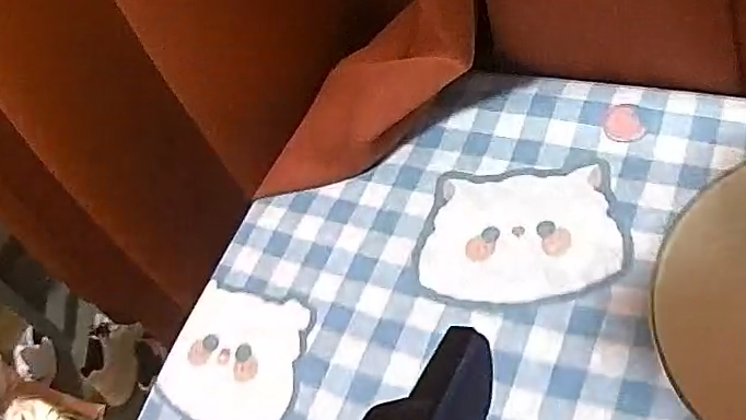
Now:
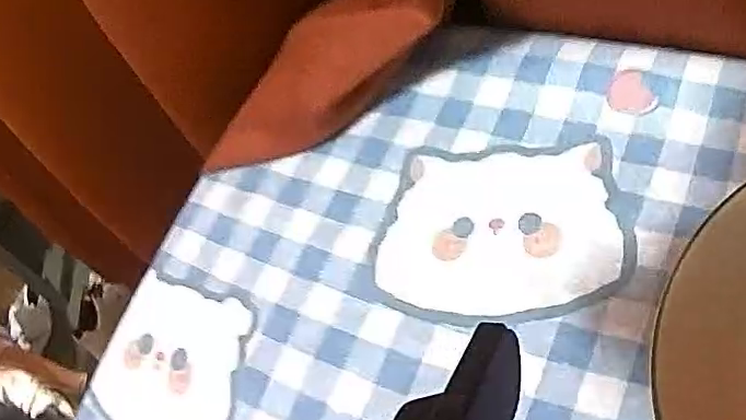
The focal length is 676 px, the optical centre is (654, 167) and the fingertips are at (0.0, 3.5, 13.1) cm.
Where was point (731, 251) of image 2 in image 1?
[706, 232]
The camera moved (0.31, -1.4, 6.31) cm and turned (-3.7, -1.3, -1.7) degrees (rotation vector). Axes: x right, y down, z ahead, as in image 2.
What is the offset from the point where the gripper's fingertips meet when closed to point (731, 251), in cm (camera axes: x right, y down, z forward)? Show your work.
Match in image 1: (706, 232)
Lens distortion: small
Corrected for the turn = (706, 232) rotated by (3.7, 1.3, 1.7) degrees = (720, 190)
Parallax in y = 190 - 251 = -61 px
Pixels from centre = 190 - 167 = 23 px
Depth = (focal length * move down - pixels from centre * move ahead) / parallax = (676 * (-1.4) - 23 * 6.31) / (-61) = (-946.4 - 145.13) / (-61) = -1091.53 / (-61) = 17.9 cm
Right of the camera = (x - centre x) * depth / focal length = (731 - 654) * 17.9 / 676 = 2.0 cm
Down from the camera = (y - centre y) * depth / focal length = (251 - 167) * 17.9 / 676 = 2.2 cm
From the fingertips = (right, down, depth) - fingertips = (2.0, 2.2, 17.9) - (0.0, 3.5, 13.1) = (2.0, -1.3, 4.8) cm
Is that point where the fingertips would close? no
